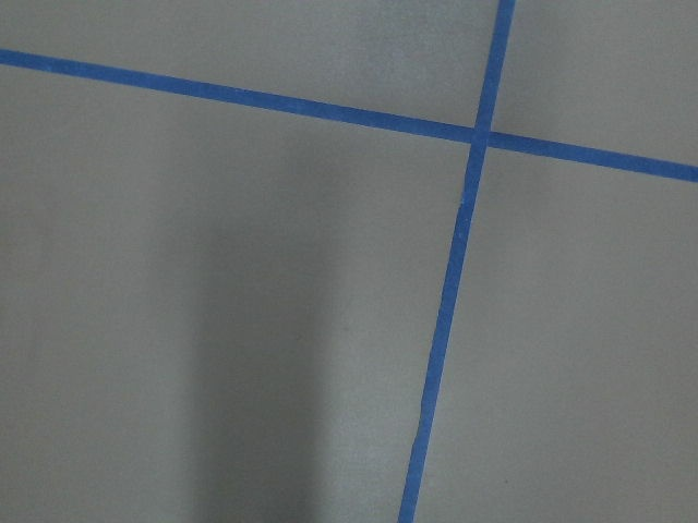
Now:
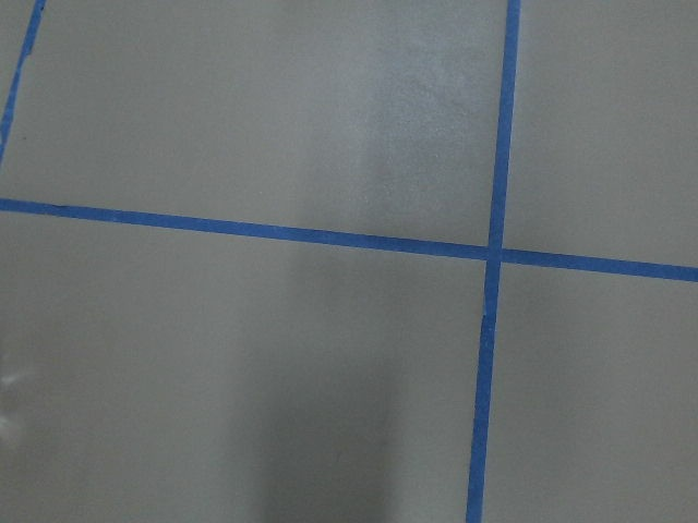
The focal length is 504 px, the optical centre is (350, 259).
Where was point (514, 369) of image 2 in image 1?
[486, 263]
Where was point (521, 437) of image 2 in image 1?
[485, 331]
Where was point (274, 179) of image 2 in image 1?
[236, 30]
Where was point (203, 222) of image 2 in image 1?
[152, 78]
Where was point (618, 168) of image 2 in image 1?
[633, 45]
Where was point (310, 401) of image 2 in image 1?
[269, 284]
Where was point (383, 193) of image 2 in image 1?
[362, 56]
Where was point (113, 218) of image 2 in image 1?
[48, 67]
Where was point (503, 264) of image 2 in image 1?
[489, 148]
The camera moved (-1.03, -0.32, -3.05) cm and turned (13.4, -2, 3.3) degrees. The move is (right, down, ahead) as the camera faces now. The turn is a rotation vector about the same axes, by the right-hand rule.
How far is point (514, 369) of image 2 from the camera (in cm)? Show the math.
Same point in image 1: (486, 263)
Lens distortion: small
With the camera's turn undone = (486, 263) rotated by (-13.4, 2, -3.3) degrees = (513, 375)
Shift in y = 375 - 369 = 6 px, too small to triangulate
Estimated depth ≈ 34.8 cm
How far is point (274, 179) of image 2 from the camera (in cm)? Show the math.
Same point in image 1: (236, 30)
Lens distortion: small
With the camera's turn undone = (236, 30) rotated by (-13.4, 2, -3.3) degrees = (253, 167)
Shift in x = 253 - 274 = -21 px
Pixels from centre = 253 - 350 = -97 px
Depth = (focal length · move right - pixels from centre · move ahead) / shift = (504 · (-1.03) - (-97) · (-3.05)) / (-21) = (-519.12 - 295.85) / (-21) = -814.97 / (-21) = 38.8 cm
